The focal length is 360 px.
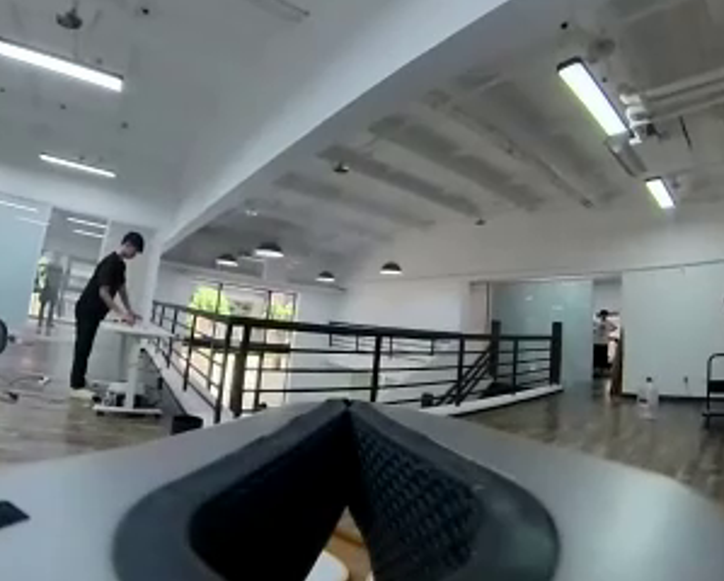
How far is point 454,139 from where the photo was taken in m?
4.66

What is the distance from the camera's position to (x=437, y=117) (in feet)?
13.54

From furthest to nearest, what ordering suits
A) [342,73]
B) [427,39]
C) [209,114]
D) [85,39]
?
1. [209,114]
2. [85,39]
3. [342,73]
4. [427,39]

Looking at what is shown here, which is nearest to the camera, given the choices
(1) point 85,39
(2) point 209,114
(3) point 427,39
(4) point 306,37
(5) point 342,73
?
(3) point 427,39

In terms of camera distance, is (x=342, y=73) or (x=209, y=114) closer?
(x=342, y=73)

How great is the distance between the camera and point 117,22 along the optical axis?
2601 millimetres

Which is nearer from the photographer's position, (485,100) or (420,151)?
(485,100)

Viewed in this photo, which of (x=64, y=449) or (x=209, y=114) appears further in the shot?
(x=209, y=114)

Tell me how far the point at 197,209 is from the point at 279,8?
277.7cm

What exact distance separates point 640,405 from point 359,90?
17.066 feet

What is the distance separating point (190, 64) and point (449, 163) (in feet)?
12.23

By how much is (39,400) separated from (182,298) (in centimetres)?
388.1

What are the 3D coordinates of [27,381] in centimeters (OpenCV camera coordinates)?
(-333.1, 105.6, 291.9)

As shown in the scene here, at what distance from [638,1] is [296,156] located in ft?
9.10

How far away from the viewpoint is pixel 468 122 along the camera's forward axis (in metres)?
3.70

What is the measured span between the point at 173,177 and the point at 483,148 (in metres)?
5.36

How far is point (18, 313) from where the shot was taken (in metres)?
4.78

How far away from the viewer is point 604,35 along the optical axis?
5.913ft

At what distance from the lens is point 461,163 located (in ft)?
17.02

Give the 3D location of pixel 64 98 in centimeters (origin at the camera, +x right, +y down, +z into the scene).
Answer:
(-439.6, -265.4, 392.8)

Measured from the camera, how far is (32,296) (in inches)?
194.14

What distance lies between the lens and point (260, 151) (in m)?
2.69

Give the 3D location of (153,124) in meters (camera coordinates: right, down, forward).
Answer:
(-3.189, -2.435, 4.691)
